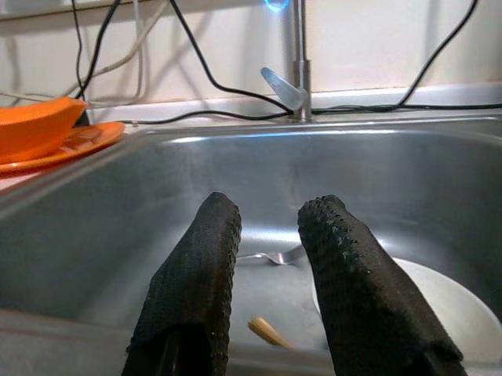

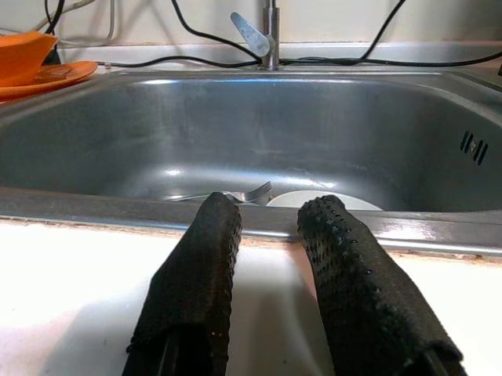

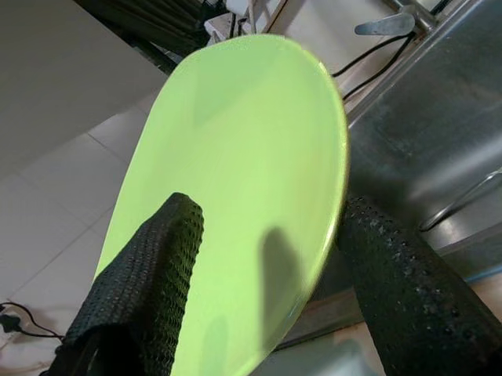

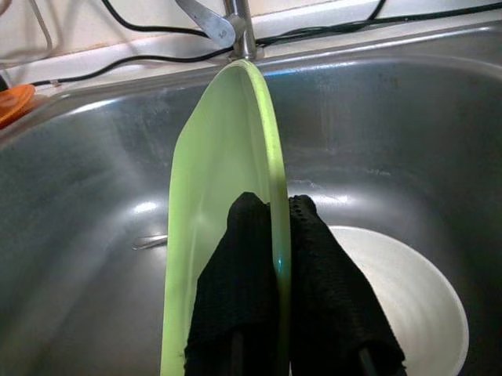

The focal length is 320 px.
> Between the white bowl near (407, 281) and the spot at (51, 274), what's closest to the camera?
The white bowl near (407, 281)
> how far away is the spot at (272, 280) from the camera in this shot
~0.062 m
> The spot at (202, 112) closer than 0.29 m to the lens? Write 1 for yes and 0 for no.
1
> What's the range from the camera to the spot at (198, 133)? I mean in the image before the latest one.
~0.222 m
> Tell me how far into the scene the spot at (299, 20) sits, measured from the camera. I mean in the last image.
~0.399 m
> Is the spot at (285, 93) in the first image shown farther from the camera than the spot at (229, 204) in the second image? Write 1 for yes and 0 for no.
1
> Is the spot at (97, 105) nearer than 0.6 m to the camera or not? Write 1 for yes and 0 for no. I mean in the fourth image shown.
1
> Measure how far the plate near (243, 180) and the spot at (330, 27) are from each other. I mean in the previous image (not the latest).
~0.476 m
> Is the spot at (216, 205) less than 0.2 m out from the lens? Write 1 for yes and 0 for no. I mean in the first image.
1
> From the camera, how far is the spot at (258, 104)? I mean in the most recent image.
~0.088 m
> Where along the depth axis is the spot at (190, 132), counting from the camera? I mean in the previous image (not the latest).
~0.230 m
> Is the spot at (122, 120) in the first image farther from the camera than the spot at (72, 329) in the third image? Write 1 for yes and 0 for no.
1
